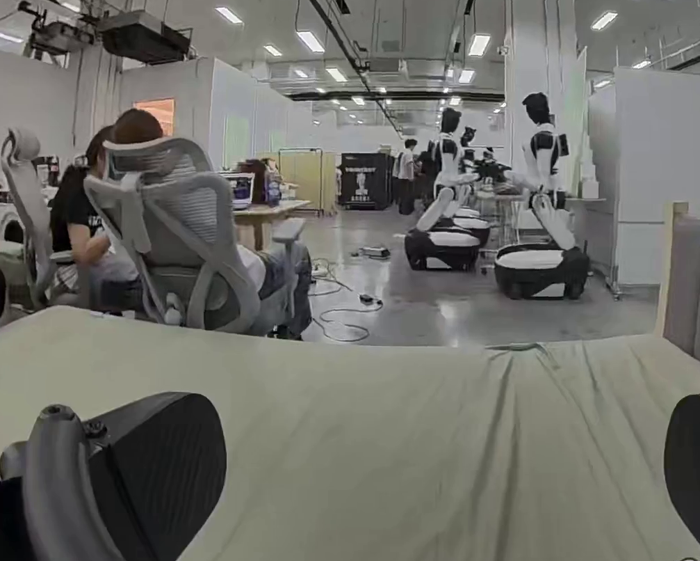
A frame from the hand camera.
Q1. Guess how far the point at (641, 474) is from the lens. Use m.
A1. 0.45

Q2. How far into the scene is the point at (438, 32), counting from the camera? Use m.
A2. 6.55

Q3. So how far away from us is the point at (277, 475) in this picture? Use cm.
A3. 58

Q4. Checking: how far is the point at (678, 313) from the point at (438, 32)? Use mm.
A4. 7636

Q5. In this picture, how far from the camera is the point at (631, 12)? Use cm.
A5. 448

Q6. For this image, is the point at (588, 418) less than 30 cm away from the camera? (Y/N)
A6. N

